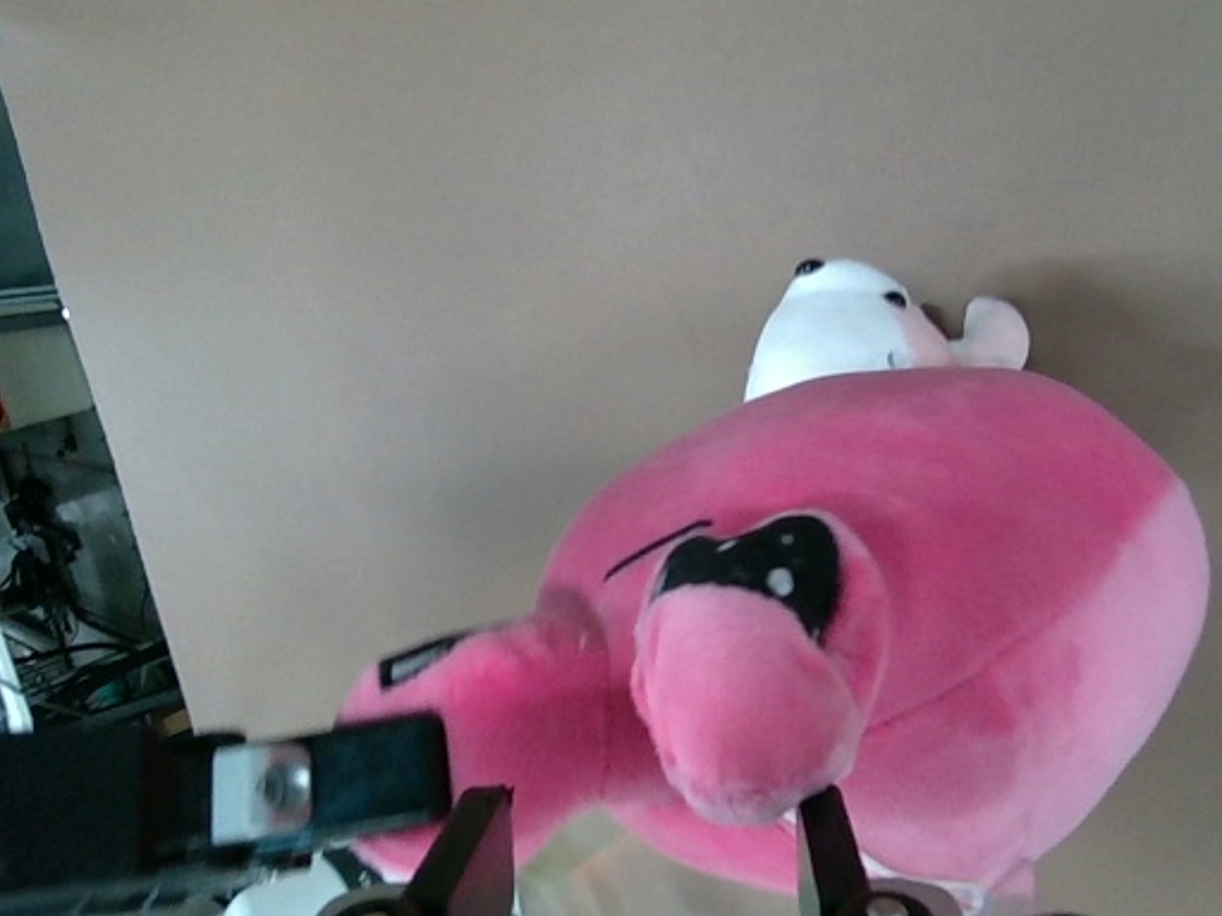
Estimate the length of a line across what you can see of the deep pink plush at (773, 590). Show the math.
Physical size: about 14.2 cm
Edges: (771, 395), (777, 888)
Apparent size = sqrt((777 - 771)^2 + (888 - 395)^2) = 493 px
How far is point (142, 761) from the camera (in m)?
0.19
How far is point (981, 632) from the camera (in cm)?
23.8
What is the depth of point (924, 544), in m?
0.24
